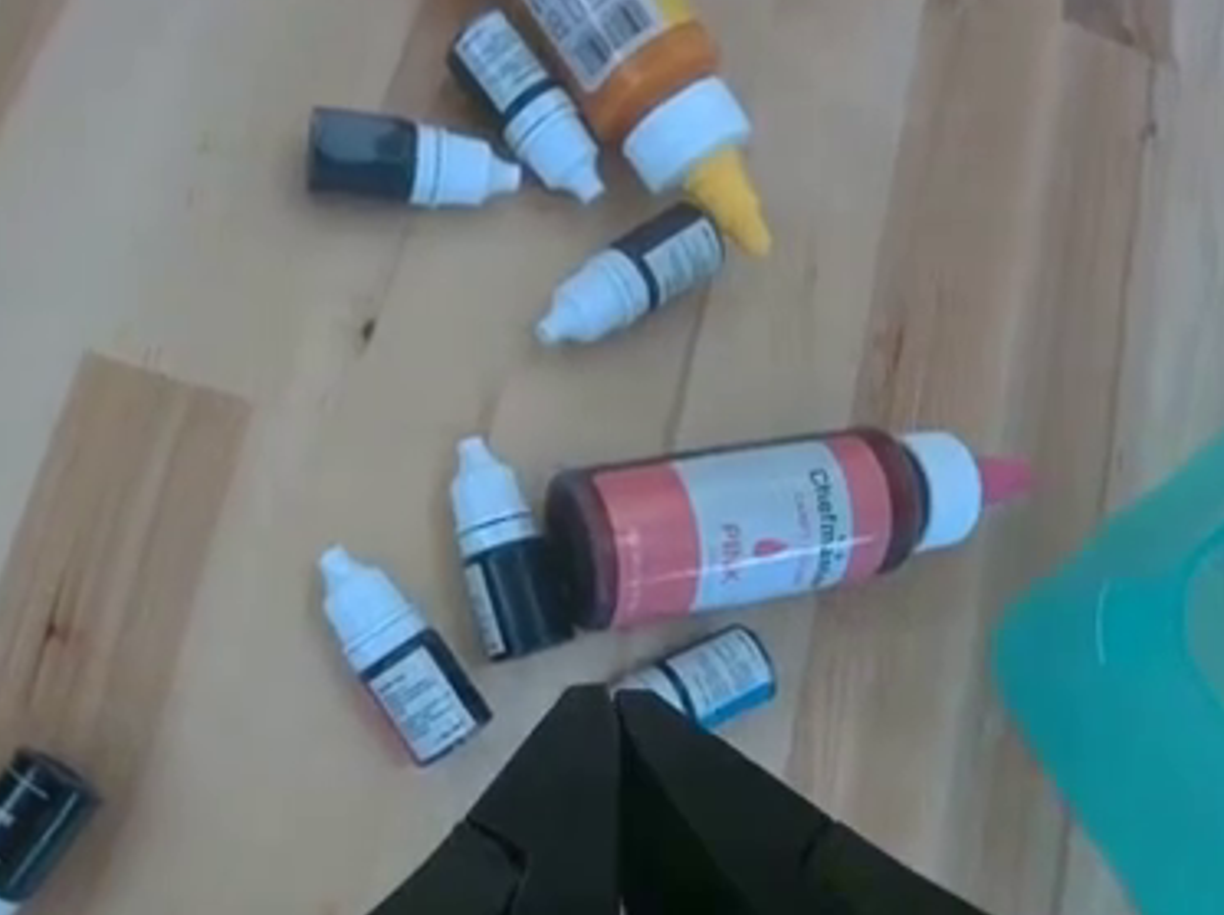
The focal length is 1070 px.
The straight-line distance between the orange bottle at x=595, y=1 and the pink-capped bottle at x=726, y=526 is 12.3 cm.
From the image, the width of the pink-capped bottle at x=726, y=526 is estimated at 3.3 cm.
The pink-capped bottle at x=726, y=526 sits 22.0 cm from the camera.
